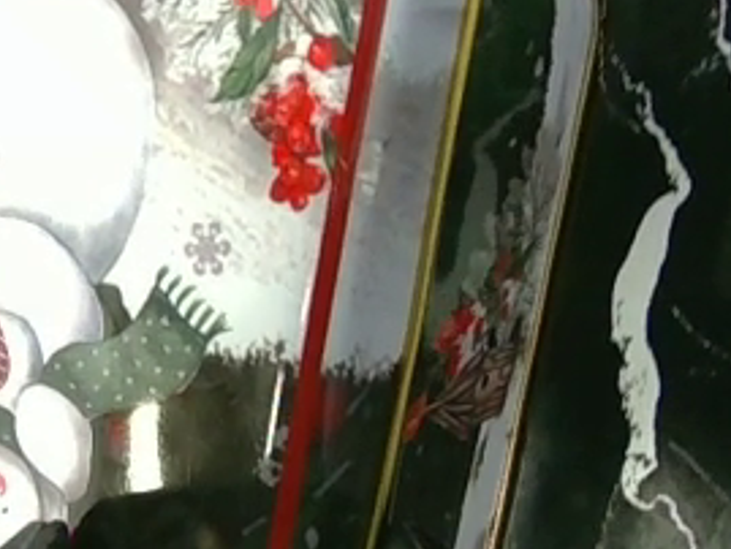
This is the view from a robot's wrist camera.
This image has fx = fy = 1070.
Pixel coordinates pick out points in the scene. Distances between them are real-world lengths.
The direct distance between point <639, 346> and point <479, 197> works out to 4.6 centimeters.
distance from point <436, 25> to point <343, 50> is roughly 1.0 centimeters
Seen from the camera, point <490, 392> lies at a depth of 15.6 centimeters.
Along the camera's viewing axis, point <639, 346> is 16.8 centimeters out.
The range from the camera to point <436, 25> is 12.1 centimeters.
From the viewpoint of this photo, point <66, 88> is 14.0 centimeters away.
